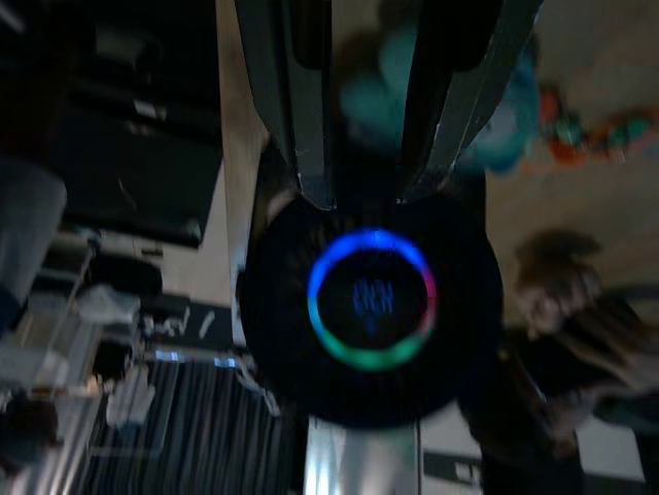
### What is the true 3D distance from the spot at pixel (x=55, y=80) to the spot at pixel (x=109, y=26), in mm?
207

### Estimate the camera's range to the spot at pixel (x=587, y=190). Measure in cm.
30.0

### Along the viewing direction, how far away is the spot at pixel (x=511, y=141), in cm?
20.6

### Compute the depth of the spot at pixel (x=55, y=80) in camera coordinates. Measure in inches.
34.4

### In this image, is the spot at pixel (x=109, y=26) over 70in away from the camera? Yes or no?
No

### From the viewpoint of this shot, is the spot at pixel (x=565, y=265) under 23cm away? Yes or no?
No

